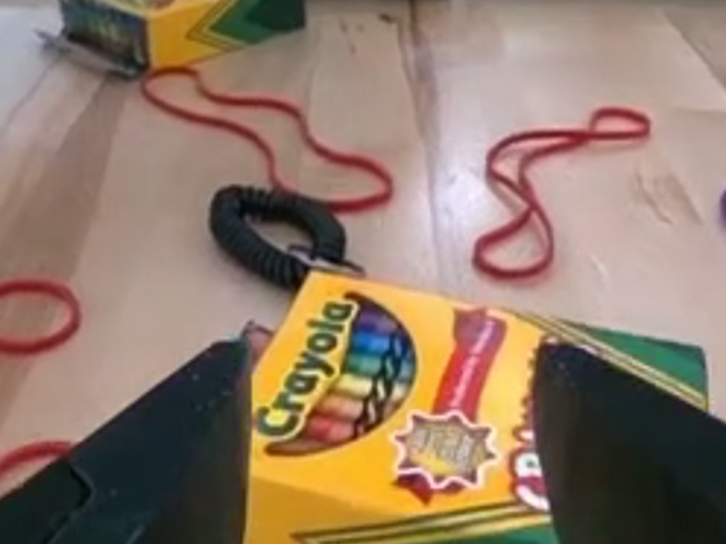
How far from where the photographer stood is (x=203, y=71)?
422 mm

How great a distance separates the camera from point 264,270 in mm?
283

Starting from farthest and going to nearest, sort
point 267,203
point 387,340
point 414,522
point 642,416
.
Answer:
point 267,203 > point 387,340 > point 414,522 > point 642,416

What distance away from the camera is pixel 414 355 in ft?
0.711

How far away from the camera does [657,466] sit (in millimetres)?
77

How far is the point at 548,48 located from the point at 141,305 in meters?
0.274

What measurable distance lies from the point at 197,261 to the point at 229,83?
0.141 m

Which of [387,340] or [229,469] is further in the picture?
[387,340]

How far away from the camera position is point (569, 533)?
98mm

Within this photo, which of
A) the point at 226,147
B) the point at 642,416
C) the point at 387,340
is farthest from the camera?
the point at 226,147

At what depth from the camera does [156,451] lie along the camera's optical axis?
7.8cm

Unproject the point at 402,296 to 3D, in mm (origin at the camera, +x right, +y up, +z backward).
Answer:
(9, -6, -236)

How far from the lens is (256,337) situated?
0.254 meters

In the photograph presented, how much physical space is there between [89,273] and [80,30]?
195 mm

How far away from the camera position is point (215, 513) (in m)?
0.085

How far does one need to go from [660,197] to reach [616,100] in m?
0.085

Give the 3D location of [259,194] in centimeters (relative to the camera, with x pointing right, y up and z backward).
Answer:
(-3.5, 2.6, -31.4)

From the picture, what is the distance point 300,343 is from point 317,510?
4.6 cm

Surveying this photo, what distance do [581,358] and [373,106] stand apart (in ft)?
1.011

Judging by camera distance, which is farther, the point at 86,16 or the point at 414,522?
the point at 86,16

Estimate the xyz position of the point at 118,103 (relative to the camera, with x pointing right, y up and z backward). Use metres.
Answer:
(-0.103, 0.070, -0.389)

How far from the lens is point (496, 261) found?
0.303 metres
